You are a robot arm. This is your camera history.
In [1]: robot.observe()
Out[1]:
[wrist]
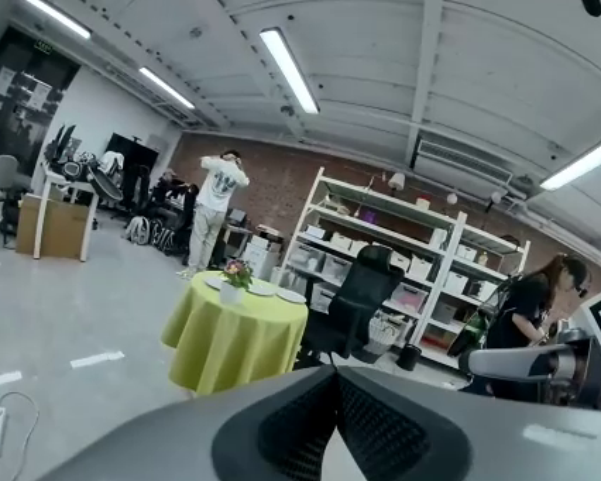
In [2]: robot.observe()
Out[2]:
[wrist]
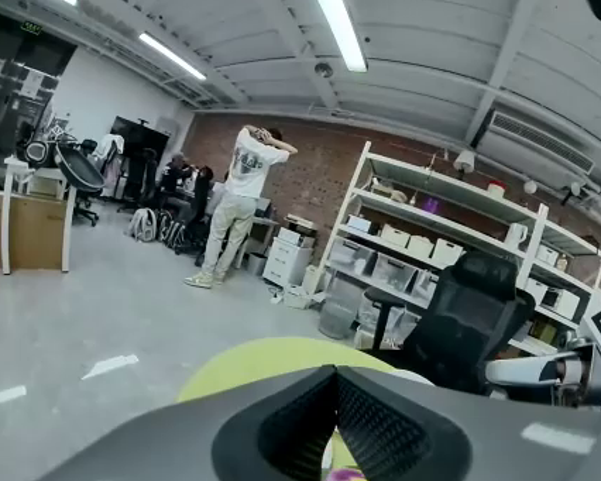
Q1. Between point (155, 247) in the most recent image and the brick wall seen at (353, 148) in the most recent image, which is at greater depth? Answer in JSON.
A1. {"estimate": "brick wall seen at (353, 148) in the most recent image"}

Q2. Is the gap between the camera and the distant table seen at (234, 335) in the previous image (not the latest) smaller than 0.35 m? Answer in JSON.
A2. {"estimate": false}

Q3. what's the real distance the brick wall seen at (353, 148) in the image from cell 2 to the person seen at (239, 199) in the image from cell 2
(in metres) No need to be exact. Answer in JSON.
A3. {"estimate_m": 1.8}

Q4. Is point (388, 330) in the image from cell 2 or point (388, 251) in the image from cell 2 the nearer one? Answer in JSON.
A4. {"estimate": "point (388, 330) in the image from cell 2"}

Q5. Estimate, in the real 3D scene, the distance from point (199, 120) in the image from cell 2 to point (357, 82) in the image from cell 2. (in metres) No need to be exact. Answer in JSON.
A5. {"estimate_m": 3.8}

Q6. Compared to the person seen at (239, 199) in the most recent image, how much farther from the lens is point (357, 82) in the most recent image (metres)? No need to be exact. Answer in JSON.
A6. {"estimate_m": 0.4}

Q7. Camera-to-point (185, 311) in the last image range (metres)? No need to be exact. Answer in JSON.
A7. {"estimate_m": 1.5}

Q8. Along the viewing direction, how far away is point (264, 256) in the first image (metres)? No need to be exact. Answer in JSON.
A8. {"estimate_m": 3.1}

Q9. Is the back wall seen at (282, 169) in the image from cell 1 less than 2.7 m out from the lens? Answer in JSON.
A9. {"estimate": false}

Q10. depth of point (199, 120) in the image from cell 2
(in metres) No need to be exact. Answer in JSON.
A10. {"estimate_m": 4.5}

